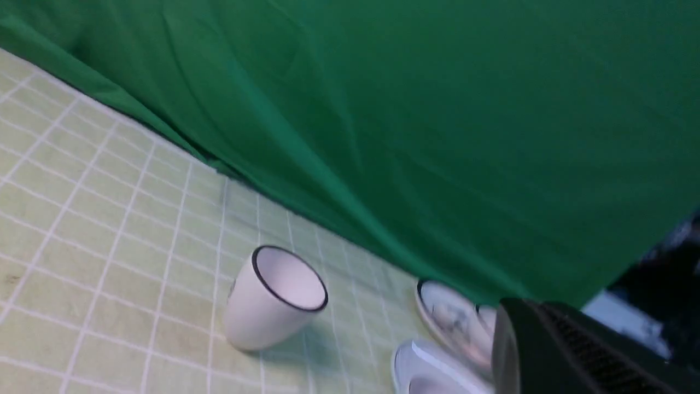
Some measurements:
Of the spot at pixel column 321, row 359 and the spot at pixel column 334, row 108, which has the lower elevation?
spot at pixel column 321, row 359
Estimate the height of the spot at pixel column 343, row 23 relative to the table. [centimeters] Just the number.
23.5
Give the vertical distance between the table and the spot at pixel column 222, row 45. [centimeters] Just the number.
12.9
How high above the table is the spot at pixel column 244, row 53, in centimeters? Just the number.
13.5
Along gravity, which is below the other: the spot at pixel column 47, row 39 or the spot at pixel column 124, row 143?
spot at pixel column 124, row 143
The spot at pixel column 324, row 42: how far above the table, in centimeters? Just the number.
20.3
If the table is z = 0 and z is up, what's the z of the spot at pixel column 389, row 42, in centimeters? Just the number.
25.2
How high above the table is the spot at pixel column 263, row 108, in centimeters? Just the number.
9.4
